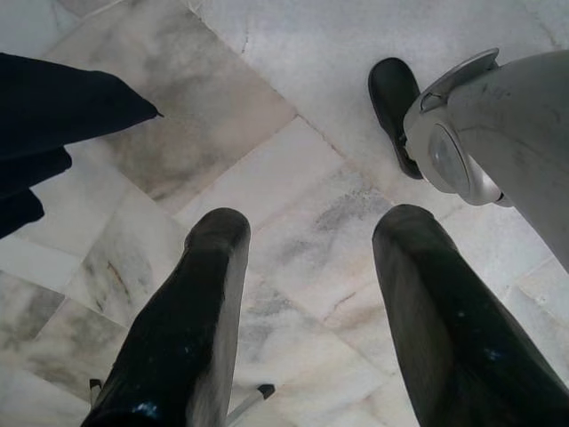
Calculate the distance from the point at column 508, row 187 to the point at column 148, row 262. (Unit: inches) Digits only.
26.5
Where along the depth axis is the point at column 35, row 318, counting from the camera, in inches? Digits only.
32.7
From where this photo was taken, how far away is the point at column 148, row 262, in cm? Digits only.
71.4
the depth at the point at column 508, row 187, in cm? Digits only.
17.6
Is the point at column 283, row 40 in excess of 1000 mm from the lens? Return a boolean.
false
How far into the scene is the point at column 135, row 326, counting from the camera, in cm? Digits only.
7.3
